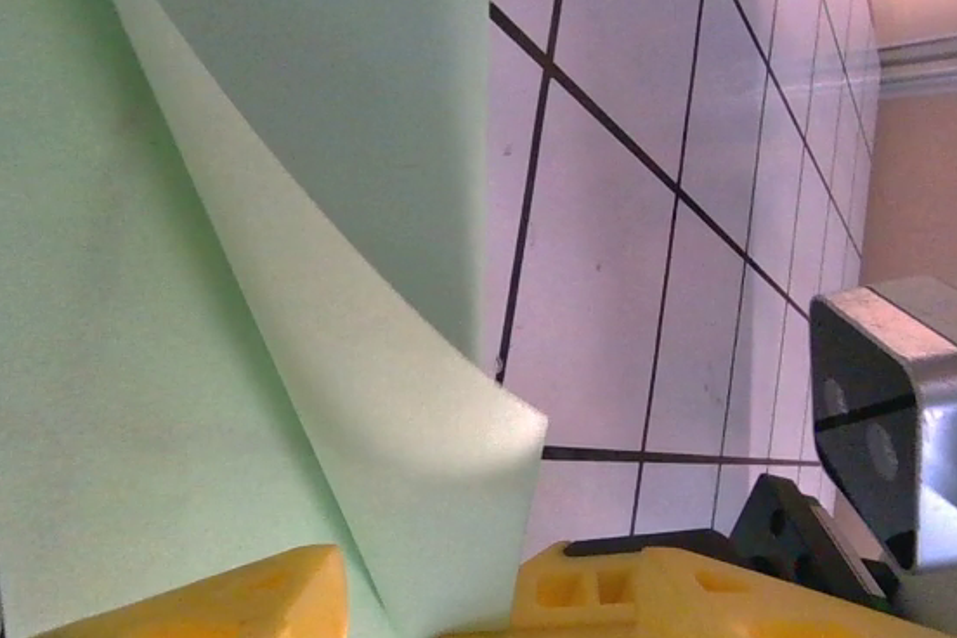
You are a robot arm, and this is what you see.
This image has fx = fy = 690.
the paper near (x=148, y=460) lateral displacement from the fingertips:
49mm to the left
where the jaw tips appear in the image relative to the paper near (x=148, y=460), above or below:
below
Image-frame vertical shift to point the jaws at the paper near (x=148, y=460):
up
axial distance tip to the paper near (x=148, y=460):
11mm
